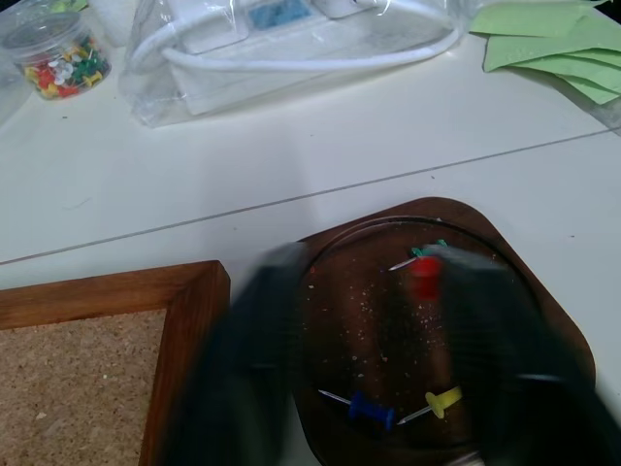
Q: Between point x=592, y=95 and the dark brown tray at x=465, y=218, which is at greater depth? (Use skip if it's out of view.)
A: point x=592, y=95
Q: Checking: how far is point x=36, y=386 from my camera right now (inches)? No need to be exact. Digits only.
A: 6
